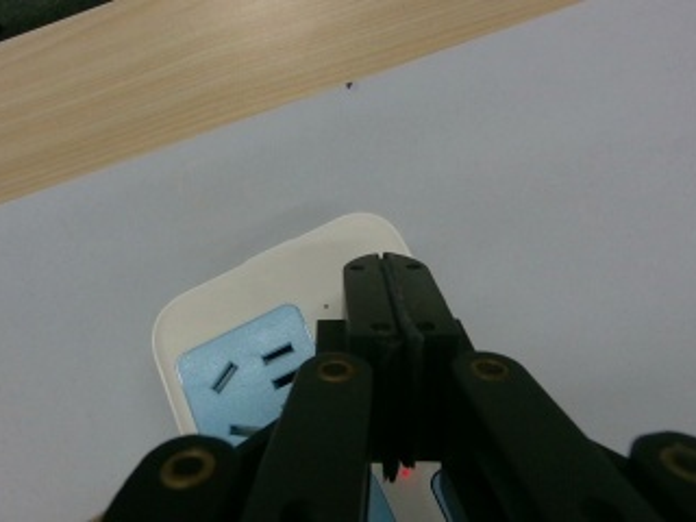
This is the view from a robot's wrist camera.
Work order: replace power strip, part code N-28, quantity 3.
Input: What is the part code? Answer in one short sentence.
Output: The part code is N-28.
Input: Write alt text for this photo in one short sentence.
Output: A black gripper hovers over a rounded white device with a light blue slotted panel.
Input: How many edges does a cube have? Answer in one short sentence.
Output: A cube has 12 edges.
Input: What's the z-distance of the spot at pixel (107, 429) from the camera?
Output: About 5.7 in
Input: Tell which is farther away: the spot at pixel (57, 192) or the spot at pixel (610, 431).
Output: The spot at pixel (57, 192)
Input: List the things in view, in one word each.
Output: gripper, outlet, table, paper
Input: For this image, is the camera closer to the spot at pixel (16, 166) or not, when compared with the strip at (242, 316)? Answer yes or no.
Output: No
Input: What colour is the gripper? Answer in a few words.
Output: Black with brass-coloured rings
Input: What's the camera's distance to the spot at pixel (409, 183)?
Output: About 6.2 in
